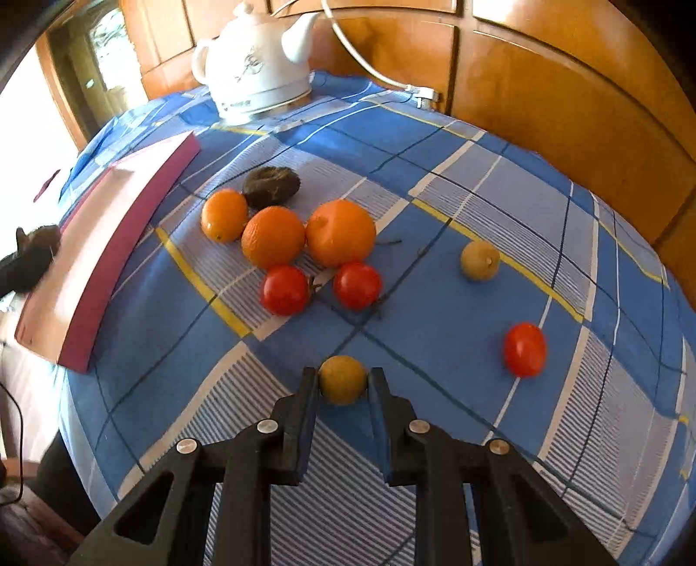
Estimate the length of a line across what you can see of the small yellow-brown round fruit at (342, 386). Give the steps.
Actual span ~ 2.2 cm
Endpoints: (342, 355), (342, 405)
Span in pixels = 405 - 355 = 50 px
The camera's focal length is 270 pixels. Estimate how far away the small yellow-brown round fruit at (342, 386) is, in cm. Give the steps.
Distance = focal length * actual span / span in pixels = 270 * 2.2 / 50 = 11.9 cm
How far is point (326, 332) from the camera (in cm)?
14.6
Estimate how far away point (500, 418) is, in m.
0.118
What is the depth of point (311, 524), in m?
0.095
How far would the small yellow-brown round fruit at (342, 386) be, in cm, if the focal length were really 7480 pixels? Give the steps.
Distance = focal length * actual span / span in pixels = 7480 * 2.2 / 50 = 329.1 cm
